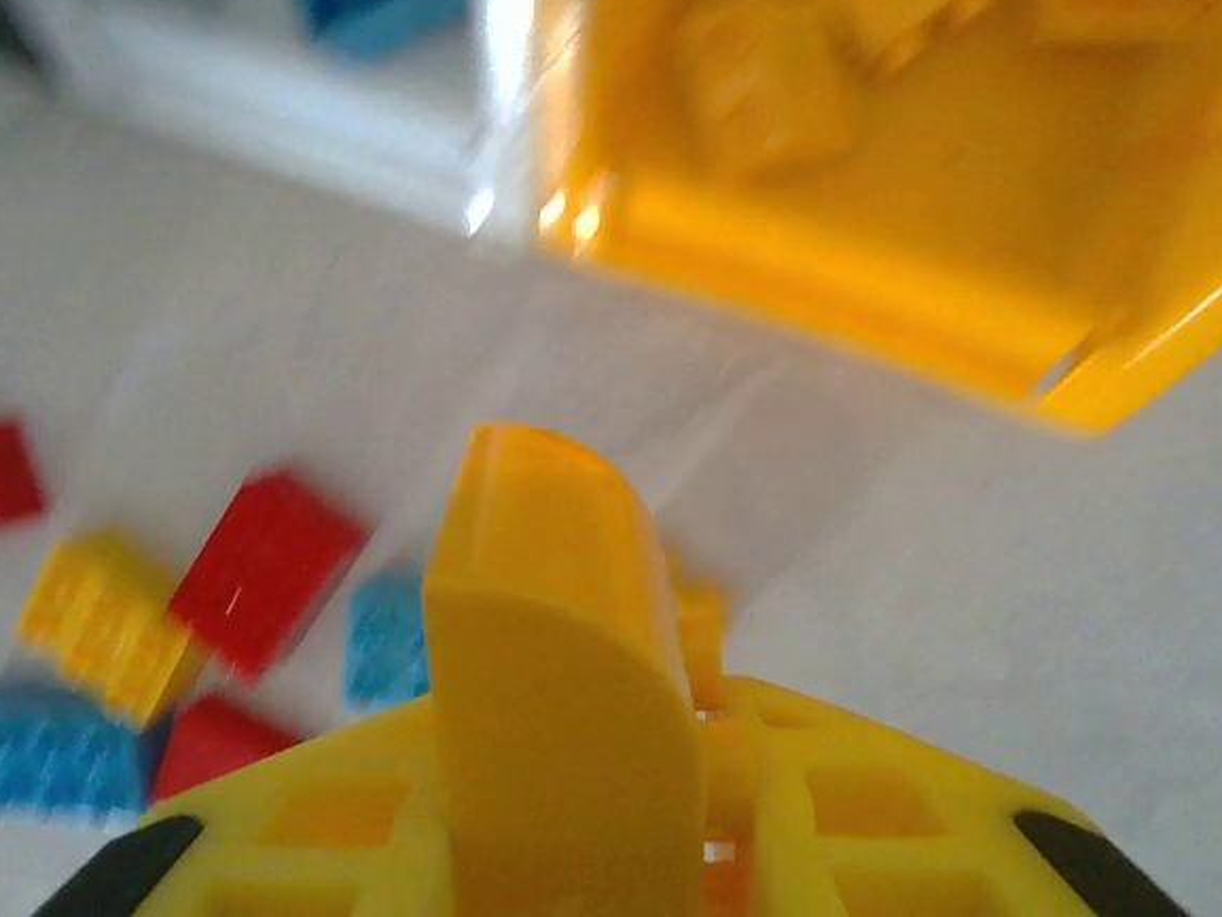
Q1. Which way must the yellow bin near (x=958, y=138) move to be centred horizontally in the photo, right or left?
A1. left

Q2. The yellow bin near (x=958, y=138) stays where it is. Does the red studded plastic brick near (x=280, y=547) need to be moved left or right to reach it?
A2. right

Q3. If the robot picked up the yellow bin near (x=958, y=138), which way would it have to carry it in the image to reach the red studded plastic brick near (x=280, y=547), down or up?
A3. down

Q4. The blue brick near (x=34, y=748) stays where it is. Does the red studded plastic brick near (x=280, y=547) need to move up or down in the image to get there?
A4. down

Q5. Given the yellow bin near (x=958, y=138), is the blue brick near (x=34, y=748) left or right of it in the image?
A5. left

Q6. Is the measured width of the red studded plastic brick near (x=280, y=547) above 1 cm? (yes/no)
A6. yes

